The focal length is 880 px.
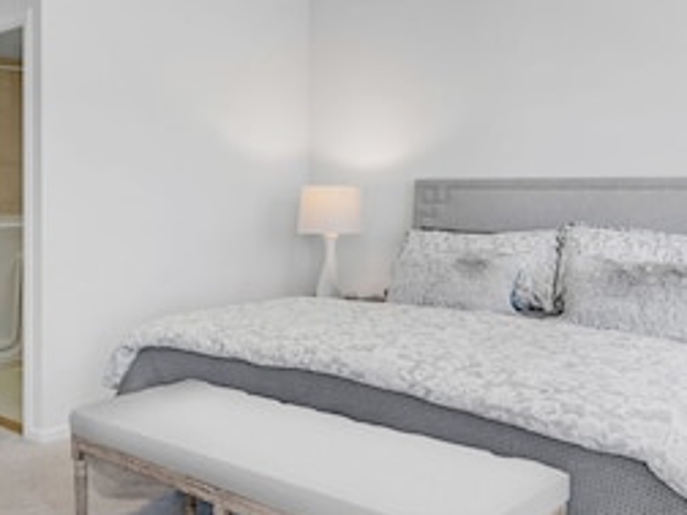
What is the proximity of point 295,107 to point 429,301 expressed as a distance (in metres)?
1.85

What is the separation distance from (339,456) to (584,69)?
2653mm

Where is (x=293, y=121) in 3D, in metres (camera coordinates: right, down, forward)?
(-0.31, -0.82, 5.24)

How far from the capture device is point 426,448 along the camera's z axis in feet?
7.78

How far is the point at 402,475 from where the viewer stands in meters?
2.18

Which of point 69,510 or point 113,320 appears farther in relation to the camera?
point 113,320

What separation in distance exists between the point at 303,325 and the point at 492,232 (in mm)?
1479

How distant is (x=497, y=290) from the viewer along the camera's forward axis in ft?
12.4

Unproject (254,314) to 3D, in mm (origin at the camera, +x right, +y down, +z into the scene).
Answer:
(-365, 223, 3571)

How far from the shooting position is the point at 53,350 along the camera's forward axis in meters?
3.99

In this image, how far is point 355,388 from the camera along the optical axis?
9.21ft

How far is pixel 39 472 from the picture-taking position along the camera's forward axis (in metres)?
3.63

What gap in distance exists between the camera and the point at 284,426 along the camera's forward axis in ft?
8.41

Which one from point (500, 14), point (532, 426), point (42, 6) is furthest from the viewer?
point (500, 14)

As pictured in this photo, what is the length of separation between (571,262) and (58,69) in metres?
2.42

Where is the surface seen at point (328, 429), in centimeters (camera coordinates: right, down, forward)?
(-5, 47, 254)

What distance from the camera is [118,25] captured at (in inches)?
164

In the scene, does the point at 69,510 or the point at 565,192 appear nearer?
the point at 69,510

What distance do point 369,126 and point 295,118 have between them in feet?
1.60

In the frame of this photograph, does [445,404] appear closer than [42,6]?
Yes

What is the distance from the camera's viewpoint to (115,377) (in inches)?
141

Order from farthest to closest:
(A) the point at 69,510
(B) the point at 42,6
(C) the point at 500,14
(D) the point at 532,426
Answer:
1. (C) the point at 500,14
2. (B) the point at 42,6
3. (A) the point at 69,510
4. (D) the point at 532,426

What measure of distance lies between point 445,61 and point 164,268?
186 cm
